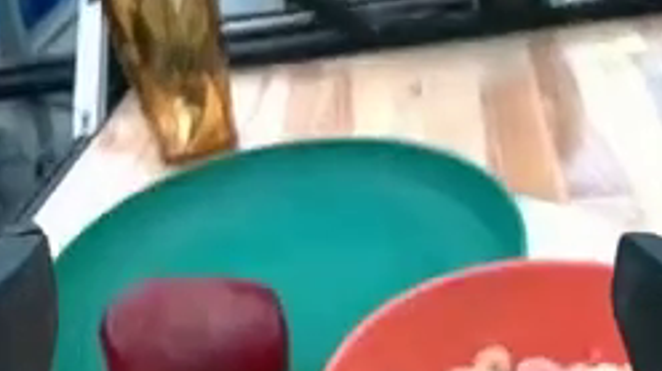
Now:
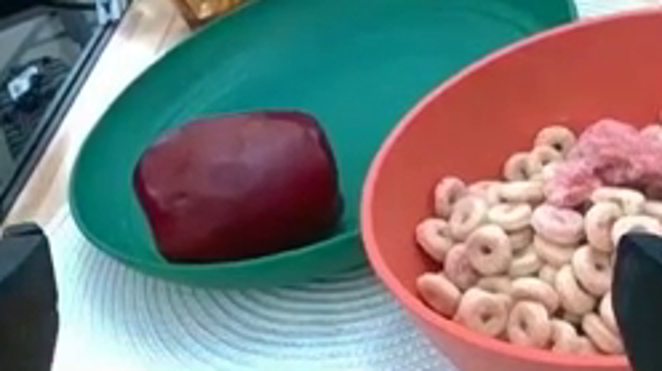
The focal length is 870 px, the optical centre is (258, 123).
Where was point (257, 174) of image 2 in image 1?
[216, 344]
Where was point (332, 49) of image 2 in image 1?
[297, 214]
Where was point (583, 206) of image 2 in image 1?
out of view
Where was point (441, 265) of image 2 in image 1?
out of view
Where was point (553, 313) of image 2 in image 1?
out of view
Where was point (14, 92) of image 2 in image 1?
out of view
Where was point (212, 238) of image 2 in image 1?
out of view
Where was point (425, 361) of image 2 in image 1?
out of view
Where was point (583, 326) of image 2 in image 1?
out of view
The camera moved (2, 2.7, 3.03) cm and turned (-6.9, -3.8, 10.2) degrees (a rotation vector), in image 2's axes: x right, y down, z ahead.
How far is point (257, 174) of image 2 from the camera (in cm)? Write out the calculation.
Match in image 1: (216, 344)
Lens distortion: small
Without the rotation = (216, 344) rotated by (6.9, 3.8, -10.2) degrees = (304, 235)
Shift in y = 235 - 174 = 61 px
Pixels from centre = 235 - 123 = 112 px
Depth = (focal length × move down - pixels from centre × move ahead) / shift = (870 × 2.7 - 112 × 3.03) / 61 = (2349 - 339.36) / 61 = 2009.64 / 61 = 32.9 cm
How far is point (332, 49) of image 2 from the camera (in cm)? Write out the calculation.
Match in image 1: (297, 214)
Lens distortion: small
Without the rotation = (297, 214) rotated by (6.9, 3.8, -10.2) degrees = (361, 96)
Shift in y = 96 - 49 = 47 px
Pixels from centre = 96 - 123 = -27 px
Depth = (focal length × move down - pixels from centre × move ahead) / shift = (870 × 2.7 - (-27) × 3.03) / 47 = (2349 - (-81.81)) / 47 = 2430.81 / 47 = 51.7 cm
